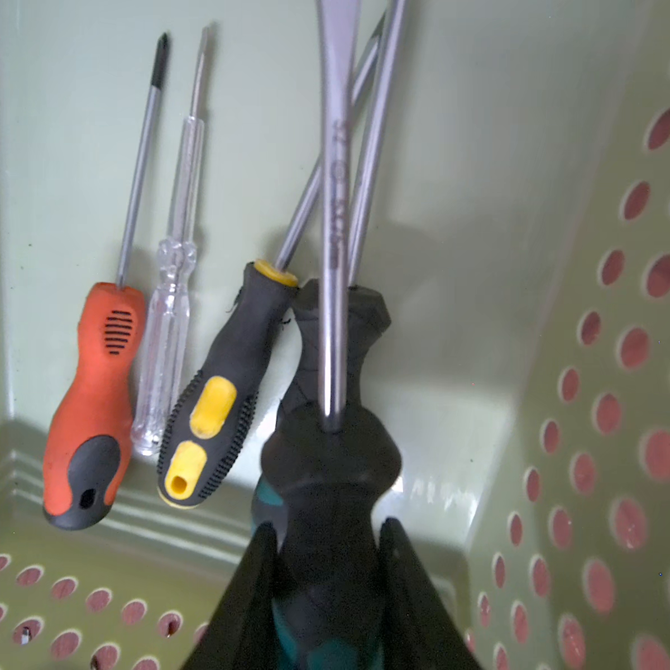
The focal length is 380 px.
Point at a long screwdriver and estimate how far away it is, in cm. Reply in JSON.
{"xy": [86, 450], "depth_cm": 12.6}
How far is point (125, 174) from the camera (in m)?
0.126
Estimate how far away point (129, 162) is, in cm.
12.5
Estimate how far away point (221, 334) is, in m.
0.122
